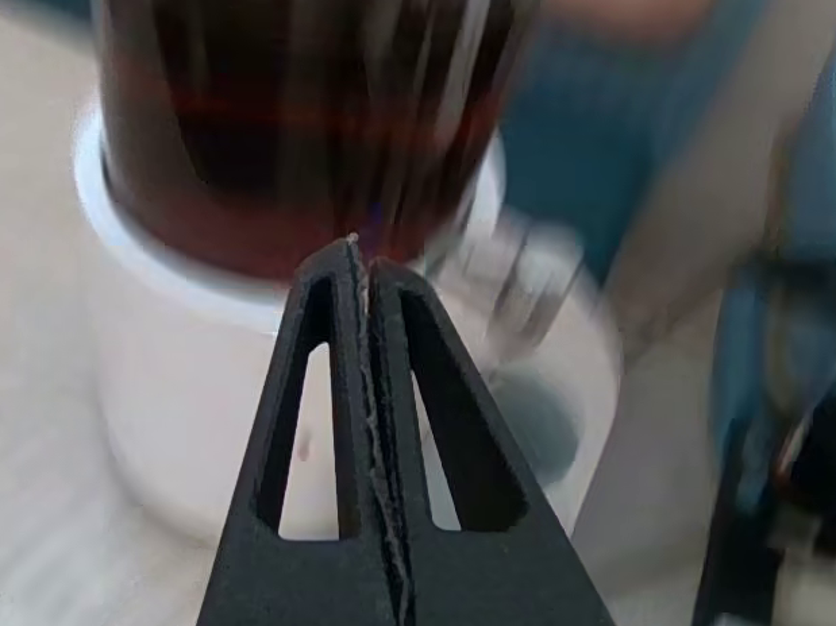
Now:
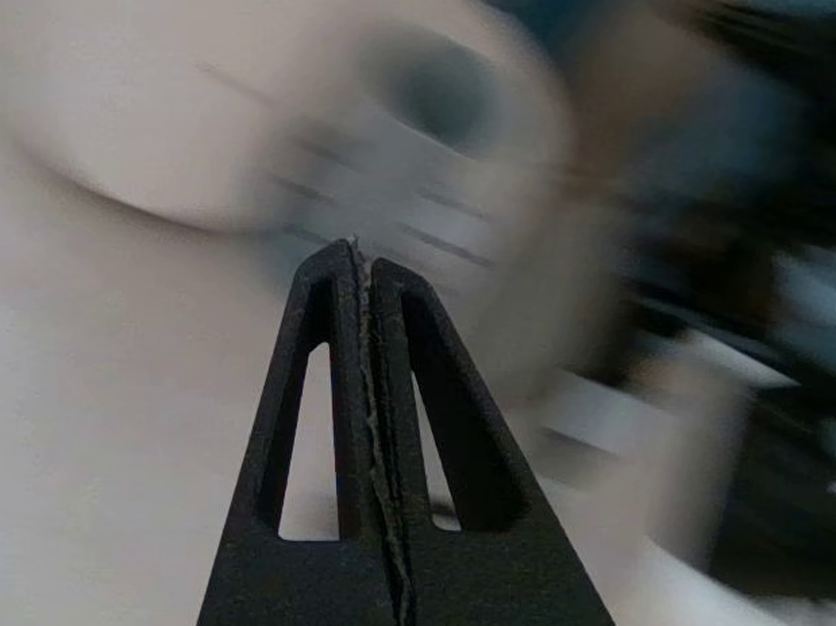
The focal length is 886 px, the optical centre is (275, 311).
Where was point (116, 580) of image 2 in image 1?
out of view
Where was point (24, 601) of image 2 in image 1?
out of view
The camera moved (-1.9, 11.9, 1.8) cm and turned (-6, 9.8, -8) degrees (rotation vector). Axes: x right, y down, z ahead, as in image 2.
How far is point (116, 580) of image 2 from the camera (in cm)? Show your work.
Same point in image 1: out of view, so can't triangulate
Depth ≈ 44.2 cm
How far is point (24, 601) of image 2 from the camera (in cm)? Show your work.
Same point in image 1: out of view, so can't triangulate
Depth ≈ 42.5 cm
